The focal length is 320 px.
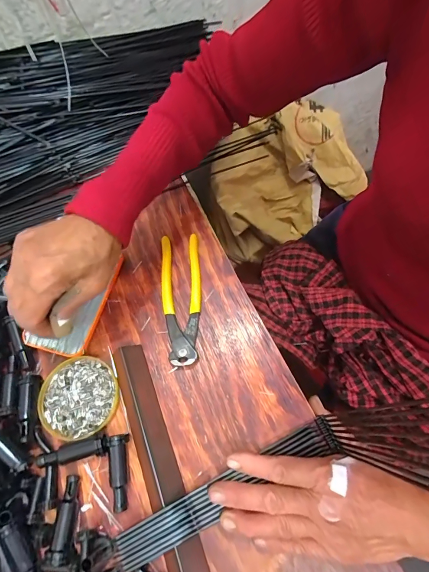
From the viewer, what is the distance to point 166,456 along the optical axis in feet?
1.08

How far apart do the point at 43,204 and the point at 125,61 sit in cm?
27.8

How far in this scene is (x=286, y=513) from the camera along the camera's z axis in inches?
10.96

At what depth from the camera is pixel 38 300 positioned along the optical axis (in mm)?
273

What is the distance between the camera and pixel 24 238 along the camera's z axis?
0.29 metres

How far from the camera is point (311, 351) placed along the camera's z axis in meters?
0.58

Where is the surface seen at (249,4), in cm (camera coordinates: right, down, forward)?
(6.7, -54.2, 62.6)

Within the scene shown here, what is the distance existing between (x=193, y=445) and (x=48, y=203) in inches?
14.89

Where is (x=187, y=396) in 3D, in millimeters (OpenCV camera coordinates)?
(-29, 119, 349)

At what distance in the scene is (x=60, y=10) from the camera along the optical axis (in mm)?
514

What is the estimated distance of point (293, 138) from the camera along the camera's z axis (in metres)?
0.69

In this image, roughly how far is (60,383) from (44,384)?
0.02 meters

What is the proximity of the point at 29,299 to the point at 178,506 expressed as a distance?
22.7 centimetres

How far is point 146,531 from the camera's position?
28.7 cm

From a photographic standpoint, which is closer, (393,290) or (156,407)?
(156,407)

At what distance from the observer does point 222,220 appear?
2.462 ft

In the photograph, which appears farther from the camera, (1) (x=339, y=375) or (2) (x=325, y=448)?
(1) (x=339, y=375)

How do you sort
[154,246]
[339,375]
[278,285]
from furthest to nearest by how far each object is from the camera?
[278,285], [339,375], [154,246]

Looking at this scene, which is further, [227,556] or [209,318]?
[209,318]

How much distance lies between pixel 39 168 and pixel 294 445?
19.44 inches

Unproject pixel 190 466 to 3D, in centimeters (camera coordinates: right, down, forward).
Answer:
(-2.4, 18.0, 32.3)

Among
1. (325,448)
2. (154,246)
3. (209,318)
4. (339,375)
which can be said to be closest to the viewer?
(325,448)

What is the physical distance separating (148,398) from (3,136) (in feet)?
1.40
